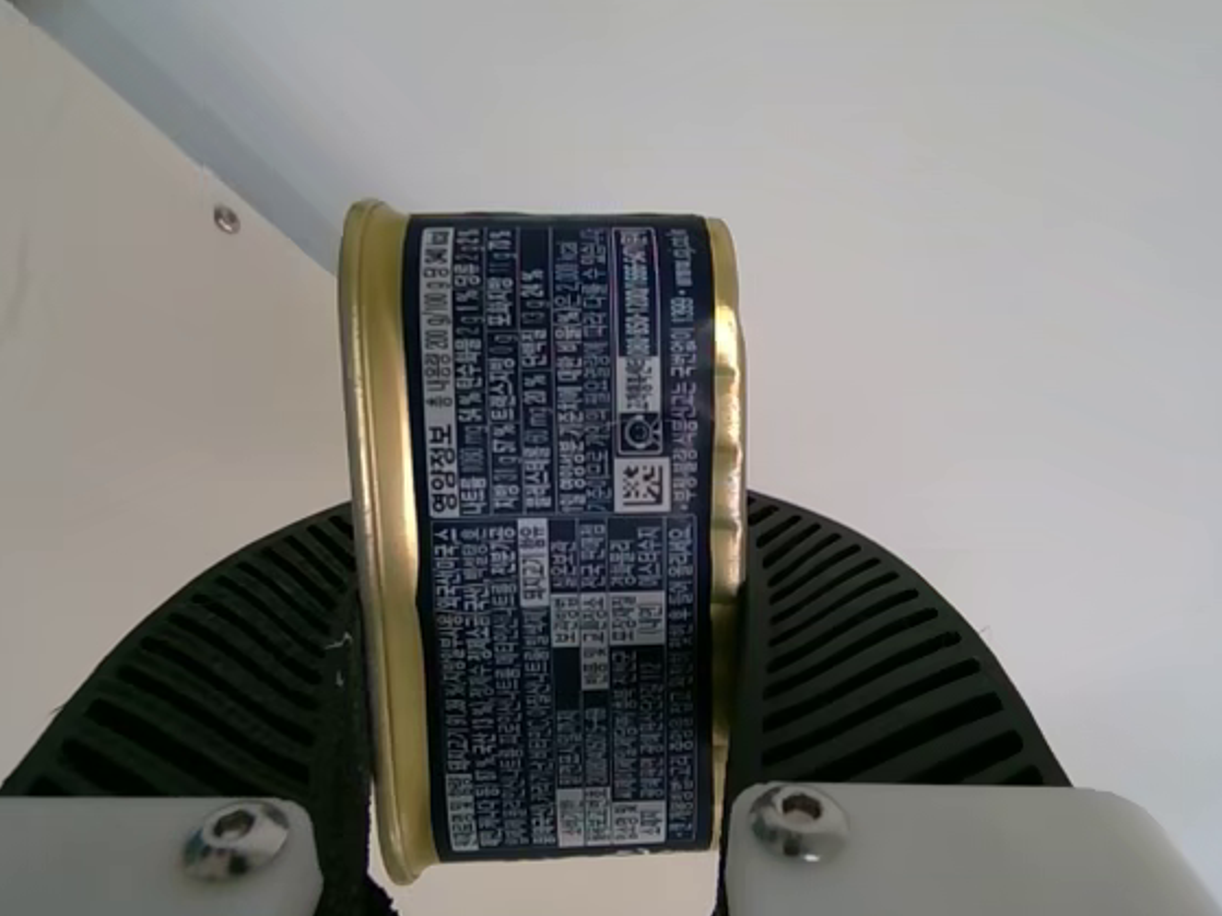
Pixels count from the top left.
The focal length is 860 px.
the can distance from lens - 0.10 metres
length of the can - 0.08 metres
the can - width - 0.05 metres
